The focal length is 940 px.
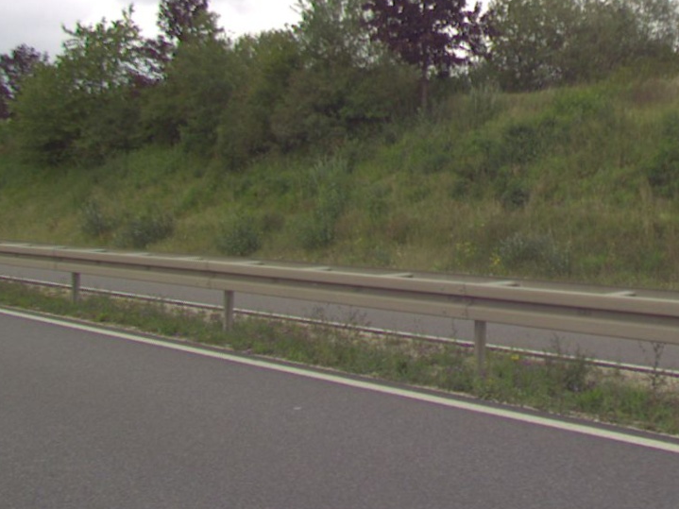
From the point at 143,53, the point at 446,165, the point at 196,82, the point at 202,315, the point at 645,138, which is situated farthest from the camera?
the point at 143,53

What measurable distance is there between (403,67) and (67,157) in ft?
85.3

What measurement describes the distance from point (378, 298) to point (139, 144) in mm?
48322

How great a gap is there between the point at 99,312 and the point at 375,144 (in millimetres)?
25142

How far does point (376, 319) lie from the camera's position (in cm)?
1237

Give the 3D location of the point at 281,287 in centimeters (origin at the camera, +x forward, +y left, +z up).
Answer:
(979, 55, -31)

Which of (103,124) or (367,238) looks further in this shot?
(103,124)

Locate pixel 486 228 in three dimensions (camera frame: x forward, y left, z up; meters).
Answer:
(26.04, -4.12, 0.69)

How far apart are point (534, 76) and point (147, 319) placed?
109 feet

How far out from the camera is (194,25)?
53012 millimetres

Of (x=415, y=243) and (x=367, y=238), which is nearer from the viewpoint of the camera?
(x=415, y=243)

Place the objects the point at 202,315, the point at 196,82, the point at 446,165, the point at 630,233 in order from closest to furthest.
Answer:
the point at 202,315 → the point at 630,233 → the point at 446,165 → the point at 196,82

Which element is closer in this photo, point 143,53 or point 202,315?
point 202,315

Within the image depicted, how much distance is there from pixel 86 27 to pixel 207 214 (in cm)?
2522

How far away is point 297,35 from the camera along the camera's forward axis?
41193 mm

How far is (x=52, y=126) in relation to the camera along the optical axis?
5604cm

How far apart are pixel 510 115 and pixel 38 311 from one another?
23.6 meters

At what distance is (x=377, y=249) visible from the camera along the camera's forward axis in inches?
1151

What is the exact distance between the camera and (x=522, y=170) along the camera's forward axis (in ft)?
94.2

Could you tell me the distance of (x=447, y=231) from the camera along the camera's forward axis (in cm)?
2776

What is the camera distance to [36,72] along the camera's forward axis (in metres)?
70.5

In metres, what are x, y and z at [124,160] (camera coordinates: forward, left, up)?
(53.78, 11.44, 5.07)

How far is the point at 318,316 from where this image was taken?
1251 centimetres
